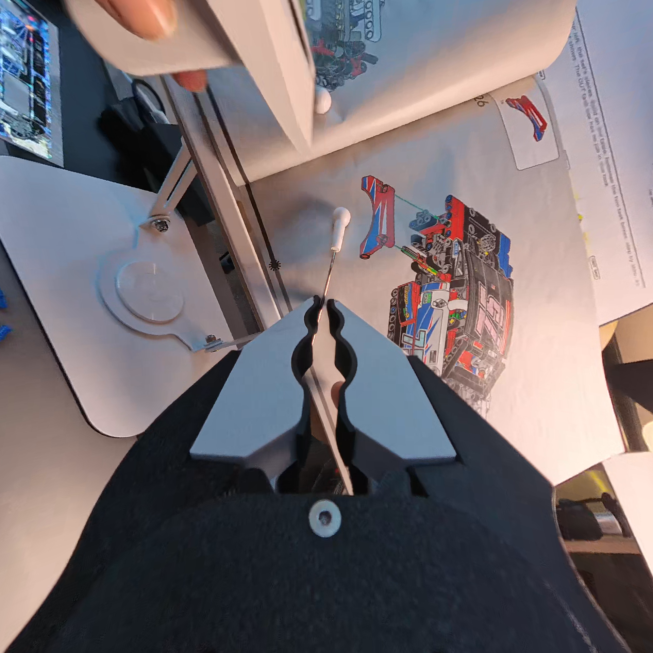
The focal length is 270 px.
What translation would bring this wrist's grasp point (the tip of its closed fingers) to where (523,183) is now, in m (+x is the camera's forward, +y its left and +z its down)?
(0.009, -0.116, -0.070)

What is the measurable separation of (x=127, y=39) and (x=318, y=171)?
91 mm

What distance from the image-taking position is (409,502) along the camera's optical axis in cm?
5.2

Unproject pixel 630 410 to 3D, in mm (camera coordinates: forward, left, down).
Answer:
(271, -301, 83)

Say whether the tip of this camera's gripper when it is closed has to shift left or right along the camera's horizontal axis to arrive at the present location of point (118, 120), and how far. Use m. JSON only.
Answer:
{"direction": "left", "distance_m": 0.209}

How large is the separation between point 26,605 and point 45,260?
212 mm

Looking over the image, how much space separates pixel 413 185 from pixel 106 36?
0.447 feet

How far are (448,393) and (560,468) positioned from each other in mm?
204

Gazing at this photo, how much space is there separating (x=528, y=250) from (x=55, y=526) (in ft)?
1.104

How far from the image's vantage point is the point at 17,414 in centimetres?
16.9

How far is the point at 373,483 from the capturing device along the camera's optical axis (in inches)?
3.05

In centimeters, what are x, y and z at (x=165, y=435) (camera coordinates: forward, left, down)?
(6.8, 4.0, 2.7)

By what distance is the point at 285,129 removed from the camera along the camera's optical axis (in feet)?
0.359

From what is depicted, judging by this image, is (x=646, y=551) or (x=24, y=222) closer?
(x=24, y=222)

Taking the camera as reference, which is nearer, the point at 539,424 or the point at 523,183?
the point at 523,183

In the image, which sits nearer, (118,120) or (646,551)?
(646,551)

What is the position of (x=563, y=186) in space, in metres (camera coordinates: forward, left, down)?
(0.165, -0.143, -0.084)

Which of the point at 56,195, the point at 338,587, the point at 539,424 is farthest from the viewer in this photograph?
the point at 56,195

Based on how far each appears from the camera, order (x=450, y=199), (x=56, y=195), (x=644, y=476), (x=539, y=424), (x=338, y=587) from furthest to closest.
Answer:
(x=644, y=476) > (x=56, y=195) > (x=539, y=424) > (x=450, y=199) > (x=338, y=587)

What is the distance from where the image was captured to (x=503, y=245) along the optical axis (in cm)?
16.5

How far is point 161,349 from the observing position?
0.260 metres

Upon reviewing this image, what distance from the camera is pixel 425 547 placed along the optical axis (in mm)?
46

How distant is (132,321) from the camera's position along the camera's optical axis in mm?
240

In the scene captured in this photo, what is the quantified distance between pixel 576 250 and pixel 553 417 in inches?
4.51

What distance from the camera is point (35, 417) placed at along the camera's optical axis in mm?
176

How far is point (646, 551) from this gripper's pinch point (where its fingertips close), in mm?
333

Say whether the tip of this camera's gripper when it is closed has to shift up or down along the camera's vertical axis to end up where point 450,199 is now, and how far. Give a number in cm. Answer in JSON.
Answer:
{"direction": "up", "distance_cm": 5.8}
